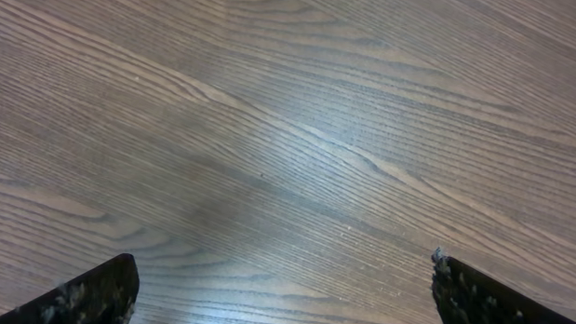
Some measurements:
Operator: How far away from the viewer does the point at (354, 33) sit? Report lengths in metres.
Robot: 0.332 meters.
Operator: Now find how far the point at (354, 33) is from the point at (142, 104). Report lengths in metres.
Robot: 0.238 meters.
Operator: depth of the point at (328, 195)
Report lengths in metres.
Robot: 0.332 meters.
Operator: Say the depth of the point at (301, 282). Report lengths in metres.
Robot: 0.332 meters.
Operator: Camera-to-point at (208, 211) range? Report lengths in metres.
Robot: 0.318 meters.
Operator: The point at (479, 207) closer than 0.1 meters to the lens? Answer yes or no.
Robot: No.
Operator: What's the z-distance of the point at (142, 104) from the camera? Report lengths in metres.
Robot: 0.308 meters.
